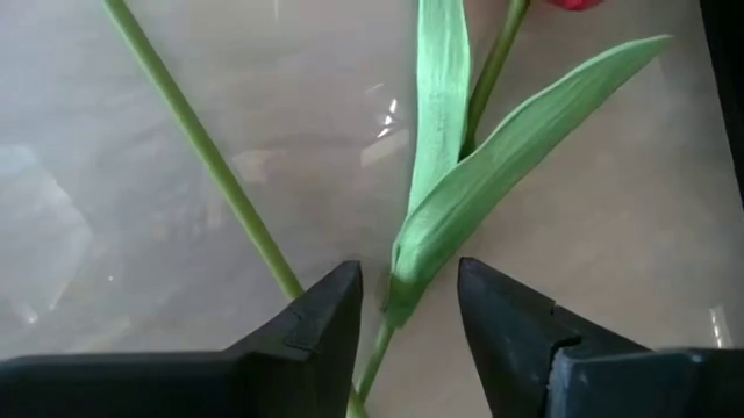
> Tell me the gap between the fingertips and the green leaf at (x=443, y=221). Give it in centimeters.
2.0
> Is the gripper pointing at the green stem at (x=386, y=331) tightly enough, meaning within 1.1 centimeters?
no
